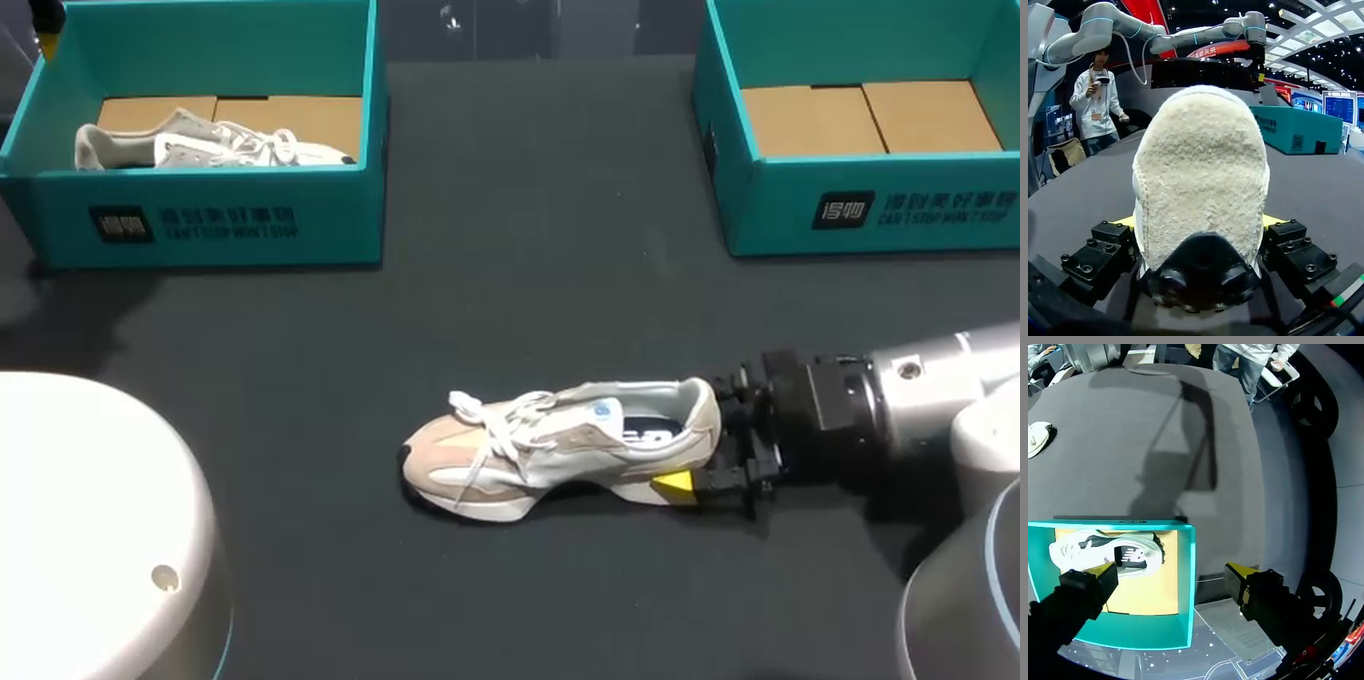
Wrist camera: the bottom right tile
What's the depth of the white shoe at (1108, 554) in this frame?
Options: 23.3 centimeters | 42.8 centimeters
23.3 centimeters
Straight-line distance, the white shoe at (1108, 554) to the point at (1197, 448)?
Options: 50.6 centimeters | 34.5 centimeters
34.5 centimeters
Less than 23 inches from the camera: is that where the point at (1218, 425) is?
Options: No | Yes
Yes
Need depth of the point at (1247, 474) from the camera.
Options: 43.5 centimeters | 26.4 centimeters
43.5 centimeters
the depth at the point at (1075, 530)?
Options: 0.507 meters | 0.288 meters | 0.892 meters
0.288 meters
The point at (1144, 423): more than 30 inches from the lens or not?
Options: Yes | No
No
